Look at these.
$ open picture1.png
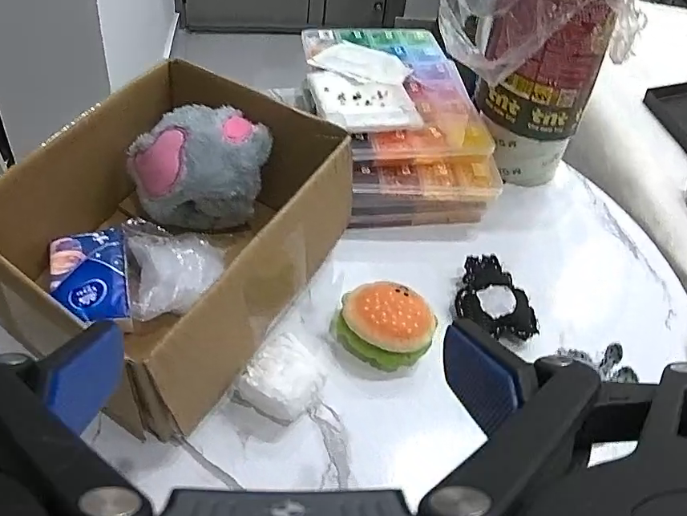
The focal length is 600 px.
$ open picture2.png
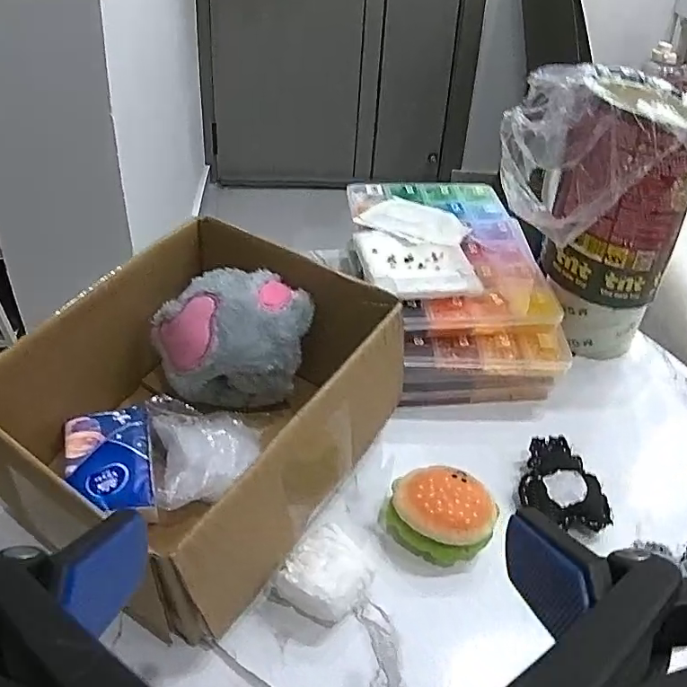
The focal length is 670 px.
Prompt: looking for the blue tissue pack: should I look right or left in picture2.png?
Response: left

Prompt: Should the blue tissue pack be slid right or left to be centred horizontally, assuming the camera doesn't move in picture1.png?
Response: right

